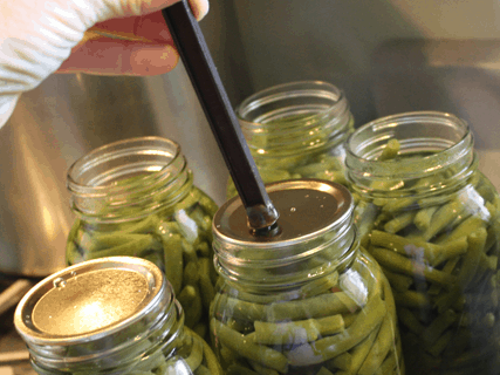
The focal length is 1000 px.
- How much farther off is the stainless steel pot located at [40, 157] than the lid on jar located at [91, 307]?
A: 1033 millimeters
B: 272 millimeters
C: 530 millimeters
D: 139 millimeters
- B
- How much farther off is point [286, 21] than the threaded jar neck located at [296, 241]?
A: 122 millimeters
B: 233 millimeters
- B
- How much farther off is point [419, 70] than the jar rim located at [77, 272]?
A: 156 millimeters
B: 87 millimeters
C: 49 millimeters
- A
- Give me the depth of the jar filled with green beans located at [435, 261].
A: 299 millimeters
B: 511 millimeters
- B
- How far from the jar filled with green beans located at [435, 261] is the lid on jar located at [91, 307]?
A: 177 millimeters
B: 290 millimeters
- A
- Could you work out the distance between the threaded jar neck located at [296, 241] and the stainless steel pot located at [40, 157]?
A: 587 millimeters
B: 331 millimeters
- B
